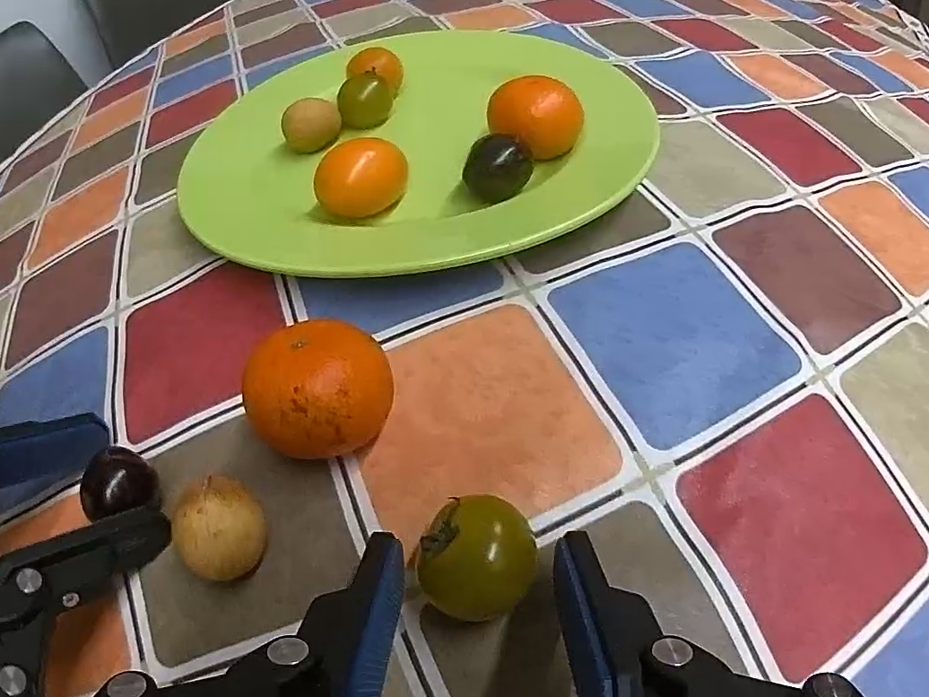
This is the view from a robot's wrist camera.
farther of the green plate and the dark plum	the green plate
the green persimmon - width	3 centimeters
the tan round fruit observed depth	12 centimeters
